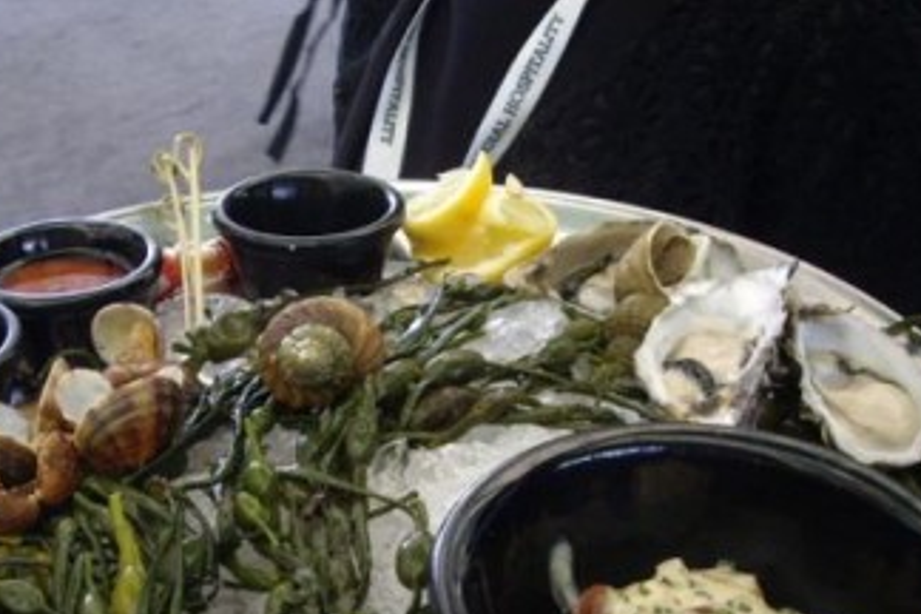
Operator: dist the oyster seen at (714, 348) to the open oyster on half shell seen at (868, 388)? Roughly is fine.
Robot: 6 centimetres.
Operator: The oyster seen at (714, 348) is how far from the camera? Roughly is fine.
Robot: 74 centimetres.
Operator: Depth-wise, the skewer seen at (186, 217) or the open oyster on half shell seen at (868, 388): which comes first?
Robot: The open oyster on half shell.
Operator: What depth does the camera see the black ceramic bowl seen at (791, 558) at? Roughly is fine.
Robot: 67 centimetres.
